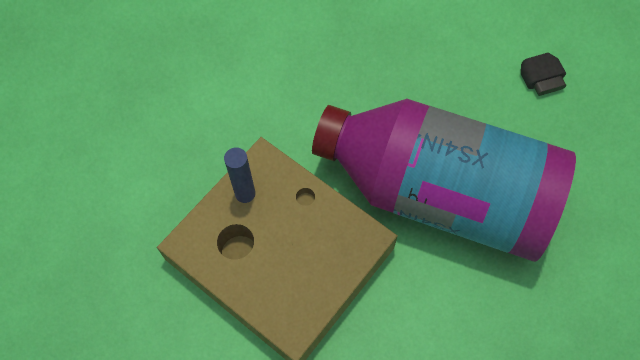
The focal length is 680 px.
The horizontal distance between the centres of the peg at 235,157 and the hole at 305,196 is 3.4 centimeters.
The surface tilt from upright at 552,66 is 90 deg.
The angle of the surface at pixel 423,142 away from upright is 82 deg.
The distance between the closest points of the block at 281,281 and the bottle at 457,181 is 0.5 centimeters.
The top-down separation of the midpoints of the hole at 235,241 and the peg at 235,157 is 2.9 centimeters.
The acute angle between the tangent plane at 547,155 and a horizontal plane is 24 deg.
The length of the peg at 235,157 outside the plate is 4.6 centimeters.
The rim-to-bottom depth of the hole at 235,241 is 2.0 centimeters.
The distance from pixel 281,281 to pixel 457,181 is 10.7 centimeters.
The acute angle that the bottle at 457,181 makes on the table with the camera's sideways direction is 21 deg.
